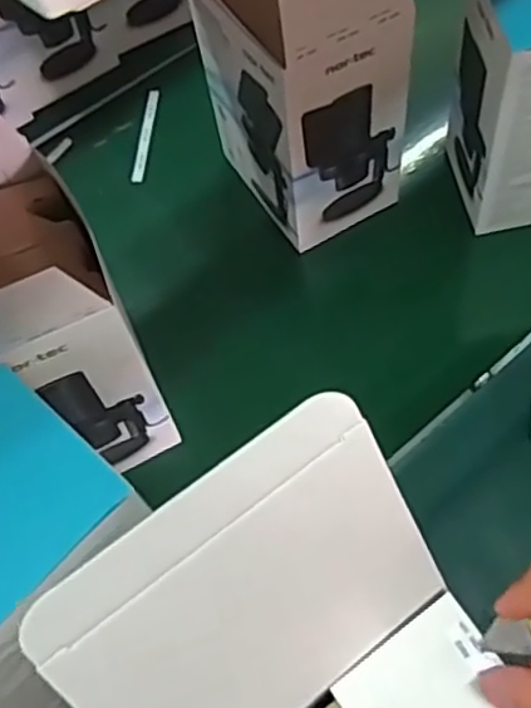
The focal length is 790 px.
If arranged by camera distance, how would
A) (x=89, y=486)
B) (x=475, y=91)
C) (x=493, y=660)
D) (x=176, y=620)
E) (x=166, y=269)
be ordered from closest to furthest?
(x=176, y=620)
(x=493, y=660)
(x=89, y=486)
(x=475, y=91)
(x=166, y=269)

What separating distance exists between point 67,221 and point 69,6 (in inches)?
16.84

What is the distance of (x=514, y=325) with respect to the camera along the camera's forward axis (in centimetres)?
83.7

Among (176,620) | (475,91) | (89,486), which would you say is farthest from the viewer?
(475,91)

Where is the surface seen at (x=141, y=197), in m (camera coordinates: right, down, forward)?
(-0.125, -0.157, 0.785)

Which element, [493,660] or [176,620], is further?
[493,660]

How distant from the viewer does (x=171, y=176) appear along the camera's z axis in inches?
31.45

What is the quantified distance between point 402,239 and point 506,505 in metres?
0.307

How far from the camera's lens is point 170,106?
842 mm

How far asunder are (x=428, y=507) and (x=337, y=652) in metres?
0.304

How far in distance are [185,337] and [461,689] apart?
48.6 cm

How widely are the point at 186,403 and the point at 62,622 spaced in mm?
506

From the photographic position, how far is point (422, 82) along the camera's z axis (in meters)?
1.159

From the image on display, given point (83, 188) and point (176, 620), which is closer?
point (176, 620)

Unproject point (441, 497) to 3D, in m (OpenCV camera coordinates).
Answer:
(0.143, 0.116, 0.648)

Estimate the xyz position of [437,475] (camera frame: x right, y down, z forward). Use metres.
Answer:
(0.141, 0.098, 0.651)

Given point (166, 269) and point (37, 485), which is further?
point (166, 269)

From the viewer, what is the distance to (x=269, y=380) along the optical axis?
821mm

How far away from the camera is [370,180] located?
2.311ft

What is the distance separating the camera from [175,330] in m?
0.779

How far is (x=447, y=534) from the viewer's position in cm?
64.1

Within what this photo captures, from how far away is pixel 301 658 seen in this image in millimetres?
356

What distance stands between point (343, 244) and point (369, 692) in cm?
52.0
